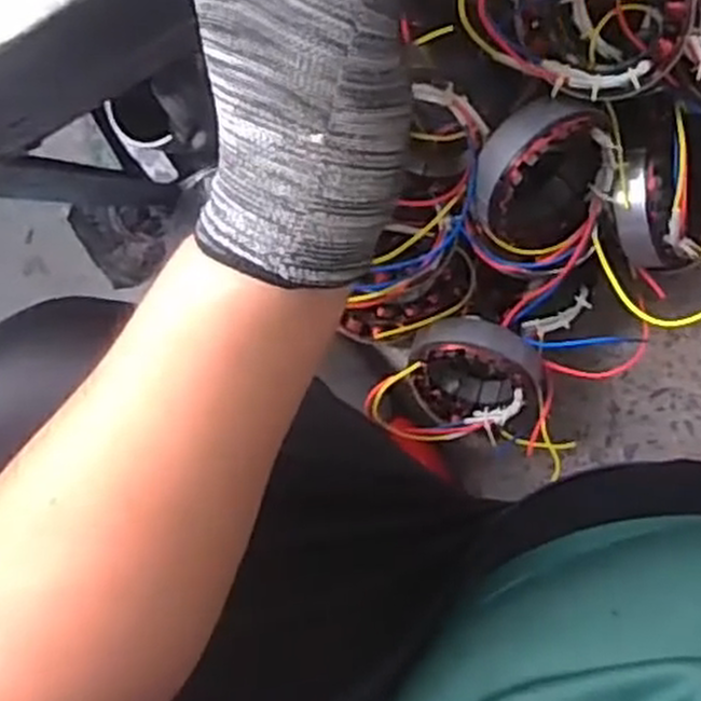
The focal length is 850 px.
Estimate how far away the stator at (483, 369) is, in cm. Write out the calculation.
Endpoints: (409, 383), (544, 383)
Physical span ≈ 12.1 cm
Span in pixels = 544 - 409 = 135 px
Depth = focal length * physical span / span in pixels = 850 * 12.1 / 135 = 76.2 cm
